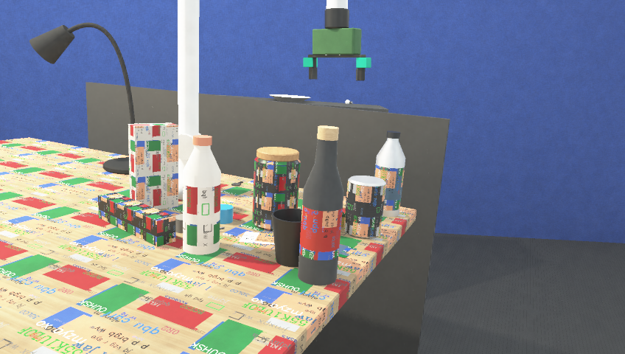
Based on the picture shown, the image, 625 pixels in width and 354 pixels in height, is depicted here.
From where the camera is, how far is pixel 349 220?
874 millimetres

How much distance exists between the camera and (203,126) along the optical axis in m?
1.64

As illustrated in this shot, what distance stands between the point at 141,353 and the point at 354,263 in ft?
1.22

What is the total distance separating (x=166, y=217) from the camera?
777 millimetres

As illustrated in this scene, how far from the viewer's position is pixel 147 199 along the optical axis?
0.94 meters

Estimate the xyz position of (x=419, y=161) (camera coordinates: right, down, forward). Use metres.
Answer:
(0.314, -0.044, 1.325)

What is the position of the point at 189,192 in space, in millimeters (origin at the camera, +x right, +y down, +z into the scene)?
(-197, 25, 725)

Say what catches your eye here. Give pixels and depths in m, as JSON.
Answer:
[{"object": "cylinder", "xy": [226, 214], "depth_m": 0.896}, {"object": "bottle", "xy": [391, 172], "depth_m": 0.995}, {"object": "can", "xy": [364, 206], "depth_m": 0.853}, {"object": "cup", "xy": [287, 235], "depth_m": 0.705}]

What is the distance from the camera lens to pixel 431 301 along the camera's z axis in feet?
8.32

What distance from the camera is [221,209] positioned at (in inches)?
35.26

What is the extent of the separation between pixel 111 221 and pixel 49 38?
2.058 feet

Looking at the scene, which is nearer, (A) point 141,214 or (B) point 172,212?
(A) point 141,214

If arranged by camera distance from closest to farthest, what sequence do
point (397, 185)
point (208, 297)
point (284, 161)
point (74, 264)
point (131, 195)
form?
1. point (208, 297)
2. point (74, 264)
3. point (284, 161)
4. point (131, 195)
5. point (397, 185)

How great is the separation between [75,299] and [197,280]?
0.16 metres

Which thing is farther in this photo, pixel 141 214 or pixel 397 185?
pixel 397 185

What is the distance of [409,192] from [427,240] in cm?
15.4

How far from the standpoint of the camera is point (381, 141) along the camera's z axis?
136.4 cm

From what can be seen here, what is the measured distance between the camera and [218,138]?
5.311ft
